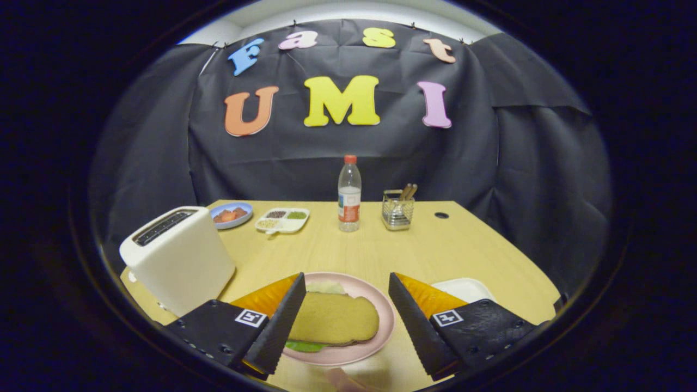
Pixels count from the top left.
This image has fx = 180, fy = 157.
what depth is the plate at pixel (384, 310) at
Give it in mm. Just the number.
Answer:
208
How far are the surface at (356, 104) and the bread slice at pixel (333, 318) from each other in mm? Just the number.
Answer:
865
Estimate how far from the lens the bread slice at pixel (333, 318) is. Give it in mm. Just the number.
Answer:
199
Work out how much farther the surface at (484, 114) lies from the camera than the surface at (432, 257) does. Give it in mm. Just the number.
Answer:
279
